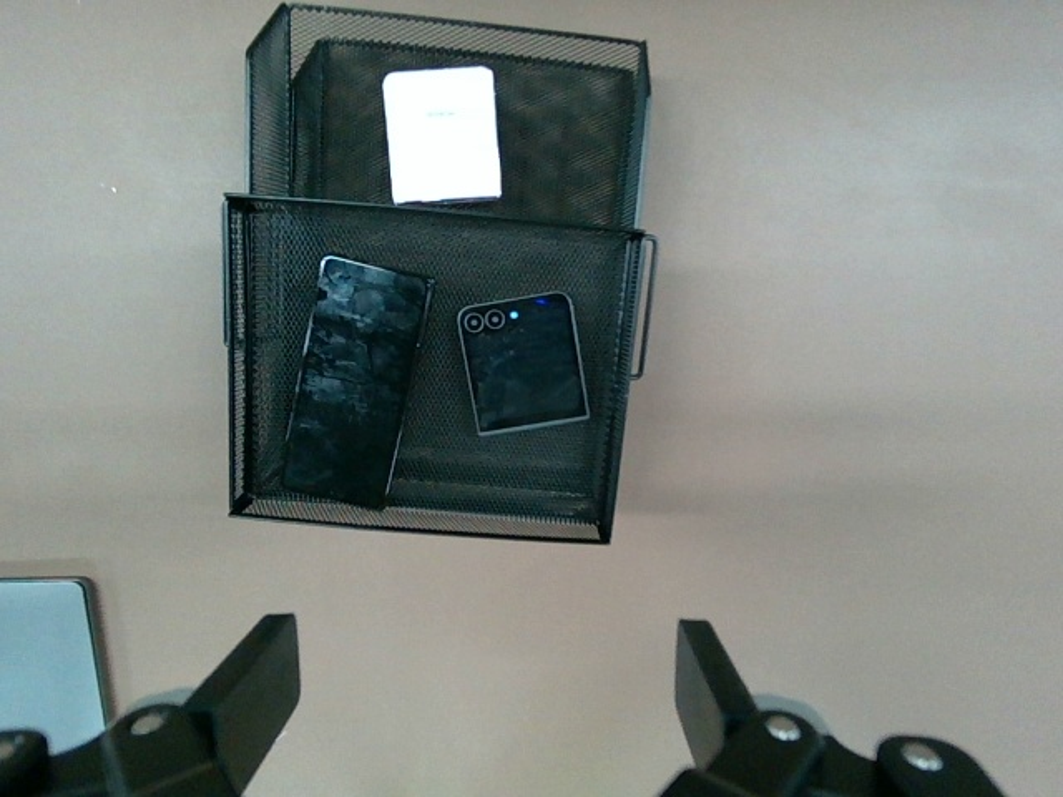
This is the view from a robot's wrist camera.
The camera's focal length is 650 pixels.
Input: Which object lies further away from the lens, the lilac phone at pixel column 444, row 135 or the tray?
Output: The lilac phone
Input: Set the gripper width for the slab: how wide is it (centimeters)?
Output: About 6.7 cm
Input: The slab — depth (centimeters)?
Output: About 40.7 cm
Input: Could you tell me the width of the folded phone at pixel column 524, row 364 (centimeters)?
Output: About 7.1 cm
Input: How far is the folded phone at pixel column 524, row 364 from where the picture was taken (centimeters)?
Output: About 40.4 cm
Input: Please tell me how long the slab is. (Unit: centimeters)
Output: About 15.1 cm
